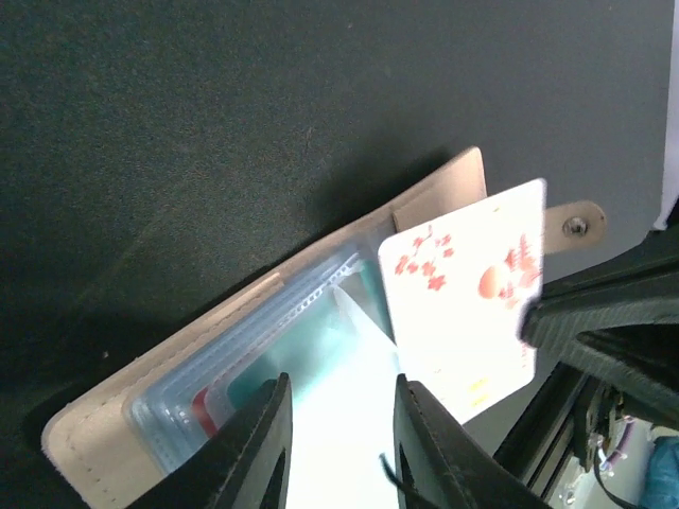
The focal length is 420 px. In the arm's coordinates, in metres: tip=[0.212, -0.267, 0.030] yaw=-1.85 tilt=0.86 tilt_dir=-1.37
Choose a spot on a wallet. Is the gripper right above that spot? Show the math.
Wallet: pixel (312, 320)
Where the gripper would land: (303, 384)
Error right in the image ≈ 0.004 m
Error up in the image ≈ 0.016 m
Image right, in the arm's axes = (cos(yaw), sin(yaw)) = (cos(-1.85), sin(-1.85)) = (-0.276, -0.961)
Image up, in the arm's axes = (-sin(yaw), cos(yaw)) = (0.961, -0.276)
Move = error right × image right + error up × image up = 0.004 × (-0.276, -0.961) + 0.016 × (0.961, -0.276) = (0.014, -0.008) m
New position = tip + move = (0.212, -0.267) + (0.014, -0.008) = (0.226, -0.275) m
Length of the move = √(0.014² + (-0.008)²) = 0.016 m
Lined up (within 0.02 m)? 0.016 < 0.02, so yes
